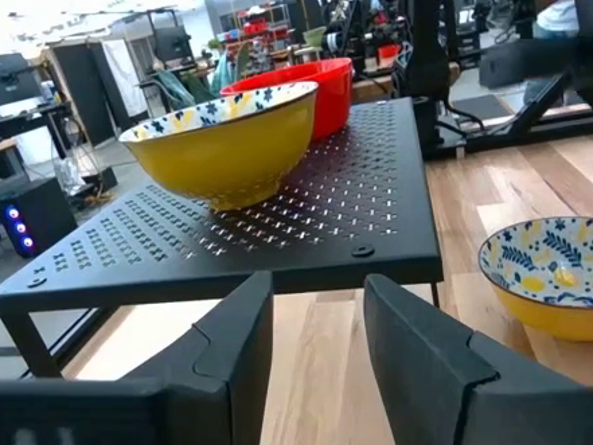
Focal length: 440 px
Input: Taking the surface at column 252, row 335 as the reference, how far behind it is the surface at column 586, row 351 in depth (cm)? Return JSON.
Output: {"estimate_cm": 23.0}
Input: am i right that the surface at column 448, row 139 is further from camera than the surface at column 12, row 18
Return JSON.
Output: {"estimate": false}
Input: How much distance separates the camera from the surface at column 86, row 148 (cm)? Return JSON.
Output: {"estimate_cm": 428.3}
